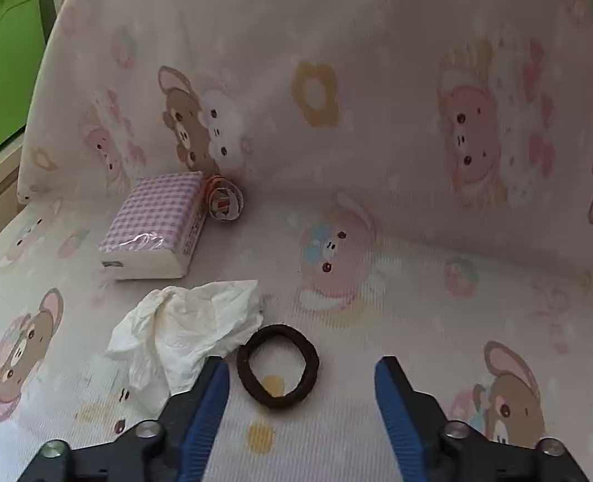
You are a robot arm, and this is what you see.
Please report the distance between the lens and the spot at 505,379. Answer in cm.
Answer:
12.8 centimetres.
How far off is the crumpled white tissue seen at 187,332 from whoever took this picture? Answer in cm.
Answer:
14.4 centimetres.
Identify the one closer to the camera: the small round wrapper seen at 223,196 or the pink gingham tissue pack seen at 156,227.
Answer:
The pink gingham tissue pack.
